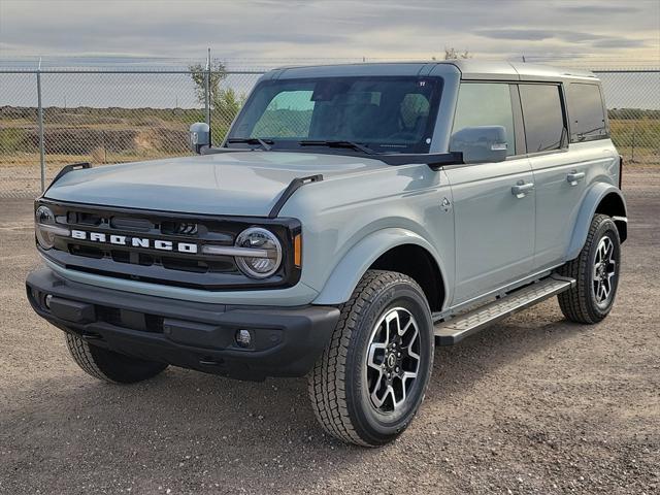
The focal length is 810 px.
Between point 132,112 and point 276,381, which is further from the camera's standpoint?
point 132,112

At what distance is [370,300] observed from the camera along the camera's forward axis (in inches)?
152

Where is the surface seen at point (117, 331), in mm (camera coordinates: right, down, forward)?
(-1031, 407, 3900)

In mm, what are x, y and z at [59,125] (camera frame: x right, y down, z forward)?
(-13162, -5942, 39156)

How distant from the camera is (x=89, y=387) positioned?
509 cm

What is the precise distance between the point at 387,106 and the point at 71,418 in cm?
262

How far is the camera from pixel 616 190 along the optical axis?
6.62m

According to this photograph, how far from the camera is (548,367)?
544 cm

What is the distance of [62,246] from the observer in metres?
4.30

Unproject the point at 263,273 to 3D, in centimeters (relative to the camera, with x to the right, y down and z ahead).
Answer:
(-30, 12, 362)

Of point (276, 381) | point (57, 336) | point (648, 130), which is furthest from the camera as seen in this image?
point (648, 130)

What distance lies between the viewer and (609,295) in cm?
664

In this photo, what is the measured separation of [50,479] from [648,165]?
23.6 metres

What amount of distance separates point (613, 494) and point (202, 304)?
6.76 feet

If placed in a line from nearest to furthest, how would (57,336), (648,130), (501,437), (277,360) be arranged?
(277,360), (501,437), (57,336), (648,130)

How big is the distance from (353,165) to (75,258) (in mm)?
1554

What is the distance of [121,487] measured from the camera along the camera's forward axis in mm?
3738

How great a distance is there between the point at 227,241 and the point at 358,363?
855 millimetres

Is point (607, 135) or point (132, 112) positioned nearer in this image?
point (607, 135)

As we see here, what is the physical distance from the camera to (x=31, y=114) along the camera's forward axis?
44.6 metres

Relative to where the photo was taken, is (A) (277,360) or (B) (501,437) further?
(B) (501,437)

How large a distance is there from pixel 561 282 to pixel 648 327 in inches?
39.1

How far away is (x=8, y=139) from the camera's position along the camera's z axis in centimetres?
3431
